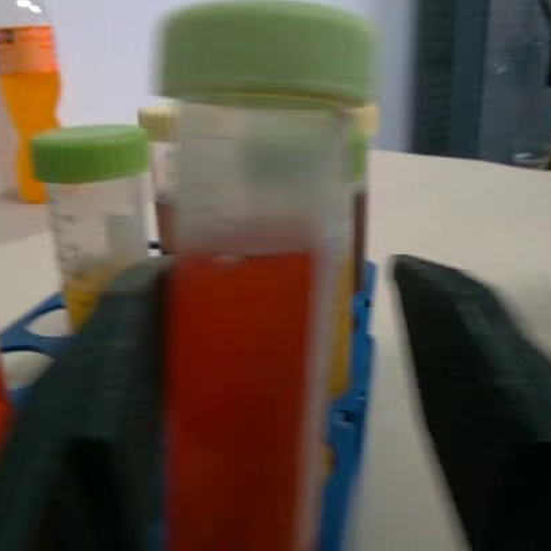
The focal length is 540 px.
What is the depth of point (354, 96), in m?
0.078
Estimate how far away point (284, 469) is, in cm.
8.7
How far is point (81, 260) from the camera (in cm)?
16.2
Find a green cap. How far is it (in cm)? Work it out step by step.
Pixel: (100, 152)
Edges: (32, 159), (148, 148)
Apparent size = sqrt((148 - 32)^2 + (159 - 148)^2) = 117 px
Real size ≈ 3.3 cm
Distance = focal length * real size / apparent size = 540 * 3.3 / 117 = 15.2 cm
